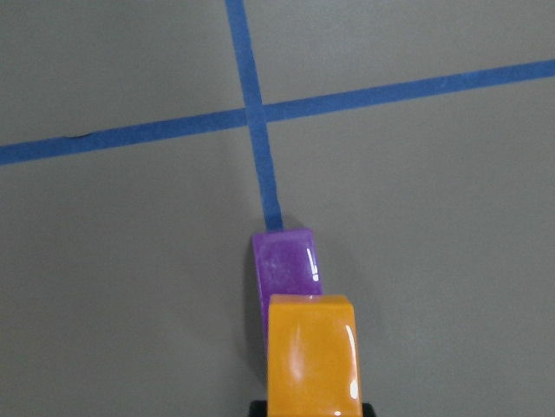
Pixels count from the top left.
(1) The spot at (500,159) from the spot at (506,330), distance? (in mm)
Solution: Approx. 101 millimeters
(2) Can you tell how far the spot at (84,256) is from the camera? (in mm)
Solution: Approx. 220 millimeters
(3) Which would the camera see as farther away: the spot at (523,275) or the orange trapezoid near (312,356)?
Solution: The spot at (523,275)
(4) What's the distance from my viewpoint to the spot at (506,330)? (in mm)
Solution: Approx. 238 millimeters
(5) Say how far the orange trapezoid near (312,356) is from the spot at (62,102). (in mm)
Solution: Approx. 184 millimeters
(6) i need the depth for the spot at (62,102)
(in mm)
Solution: Approx. 216 millimeters
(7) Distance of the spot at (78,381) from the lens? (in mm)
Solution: Approx. 221 millimeters
